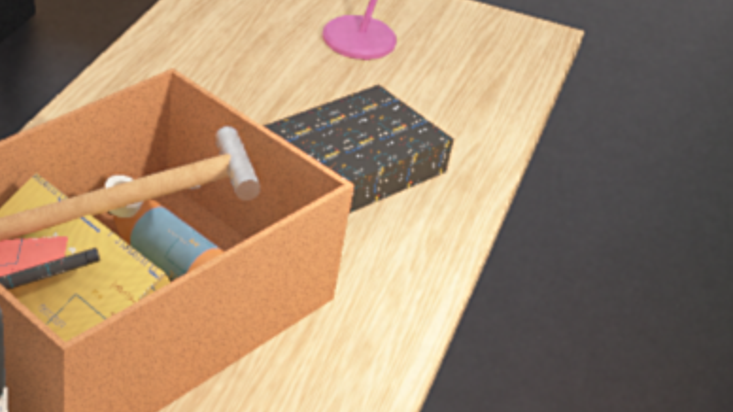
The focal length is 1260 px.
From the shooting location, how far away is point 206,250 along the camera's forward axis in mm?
1422

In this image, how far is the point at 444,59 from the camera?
1.968m

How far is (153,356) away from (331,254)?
0.878ft

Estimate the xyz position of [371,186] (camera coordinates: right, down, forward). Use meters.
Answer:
(0.006, -0.026, 1.624)

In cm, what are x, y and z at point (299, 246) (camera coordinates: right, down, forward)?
(-7.3, 4.4, 136.7)

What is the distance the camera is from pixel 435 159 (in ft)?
5.549

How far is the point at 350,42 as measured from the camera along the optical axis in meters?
1.934

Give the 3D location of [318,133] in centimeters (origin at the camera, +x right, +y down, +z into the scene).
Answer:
(-6.3, -9.6, 165.8)

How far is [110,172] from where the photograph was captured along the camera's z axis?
5.003 feet

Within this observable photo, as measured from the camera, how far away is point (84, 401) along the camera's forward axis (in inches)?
47.12

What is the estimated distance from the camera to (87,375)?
117.9cm

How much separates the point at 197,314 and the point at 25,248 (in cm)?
20.9

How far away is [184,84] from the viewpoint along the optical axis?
4.963 ft

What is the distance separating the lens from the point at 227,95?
180.4cm
